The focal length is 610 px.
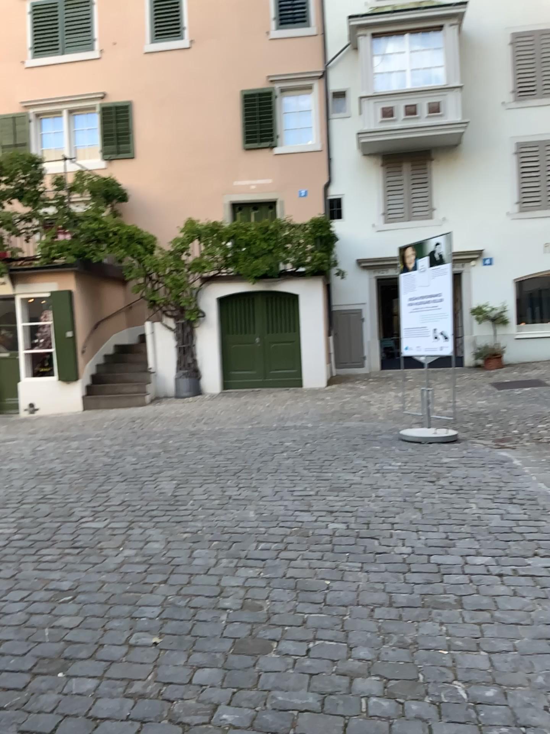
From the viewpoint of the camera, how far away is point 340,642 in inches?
101

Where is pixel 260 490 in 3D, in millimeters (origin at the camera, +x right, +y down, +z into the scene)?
(-106, 1059, 4922)

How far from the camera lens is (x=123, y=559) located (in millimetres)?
3574

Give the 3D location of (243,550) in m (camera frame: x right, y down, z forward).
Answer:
(-0.18, 1.14, 3.63)

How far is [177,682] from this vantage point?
7.66ft

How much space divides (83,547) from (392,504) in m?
2.13

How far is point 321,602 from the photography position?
9.63 ft

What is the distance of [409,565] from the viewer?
131 inches

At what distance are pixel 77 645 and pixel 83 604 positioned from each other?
39cm

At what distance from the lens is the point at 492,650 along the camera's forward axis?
2.46 meters

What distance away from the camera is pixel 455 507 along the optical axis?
13.9ft

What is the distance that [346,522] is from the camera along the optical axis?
407cm

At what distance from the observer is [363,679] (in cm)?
229

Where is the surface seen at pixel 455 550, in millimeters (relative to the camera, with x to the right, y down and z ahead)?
(1043, 1099, 3500)
